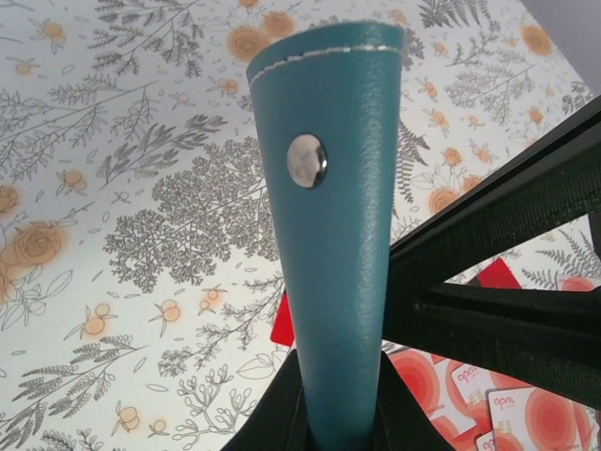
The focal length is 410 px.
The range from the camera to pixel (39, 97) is 31.7 cm.
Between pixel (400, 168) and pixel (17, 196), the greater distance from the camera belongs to pixel (400, 168).
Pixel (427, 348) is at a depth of 9.5 cm.
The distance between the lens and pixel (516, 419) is 31.5 cm.
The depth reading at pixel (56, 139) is 31.0 cm.
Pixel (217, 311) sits 29.6 cm from the camera.
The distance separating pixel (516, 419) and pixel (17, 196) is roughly 40.9 cm.
